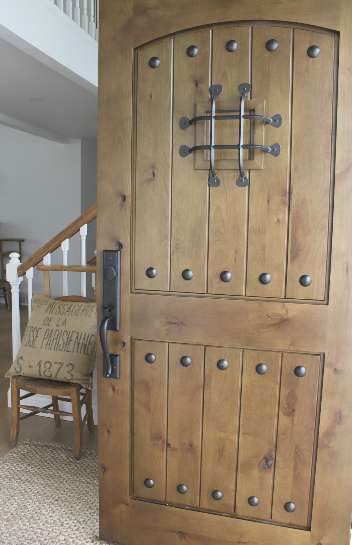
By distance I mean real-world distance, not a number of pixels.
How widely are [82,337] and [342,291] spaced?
150 cm

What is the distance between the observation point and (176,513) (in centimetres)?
155

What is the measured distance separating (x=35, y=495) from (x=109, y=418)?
0.81m

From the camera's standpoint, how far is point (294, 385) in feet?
4.61

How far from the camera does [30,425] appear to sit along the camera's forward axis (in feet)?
9.00

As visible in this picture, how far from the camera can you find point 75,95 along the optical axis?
4.47m

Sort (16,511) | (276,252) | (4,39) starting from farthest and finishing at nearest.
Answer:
(4,39)
(16,511)
(276,252)

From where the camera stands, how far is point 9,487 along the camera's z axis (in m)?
2.09

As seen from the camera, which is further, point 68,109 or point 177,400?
point 68,109

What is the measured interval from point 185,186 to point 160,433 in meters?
0.89

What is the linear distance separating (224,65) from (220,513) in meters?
1.53

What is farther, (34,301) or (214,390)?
(34,301)

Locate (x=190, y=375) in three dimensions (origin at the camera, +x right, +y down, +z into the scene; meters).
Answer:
(0.05, 0.36, 1.49)

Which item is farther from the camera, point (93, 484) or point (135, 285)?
point (93, 484)

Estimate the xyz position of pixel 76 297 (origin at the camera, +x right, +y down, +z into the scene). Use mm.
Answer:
(-617, 155, 2621)

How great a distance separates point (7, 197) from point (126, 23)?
603 centimetres

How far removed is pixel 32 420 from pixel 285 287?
84.6 inches

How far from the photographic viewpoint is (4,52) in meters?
3.39

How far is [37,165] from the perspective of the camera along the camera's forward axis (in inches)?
263

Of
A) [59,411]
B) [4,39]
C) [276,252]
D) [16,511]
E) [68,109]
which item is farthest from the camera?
[68,109]

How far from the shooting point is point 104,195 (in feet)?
4.95

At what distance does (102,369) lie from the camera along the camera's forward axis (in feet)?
5.12

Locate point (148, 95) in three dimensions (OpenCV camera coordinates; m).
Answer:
(-0.09, -0.60, 1.43)
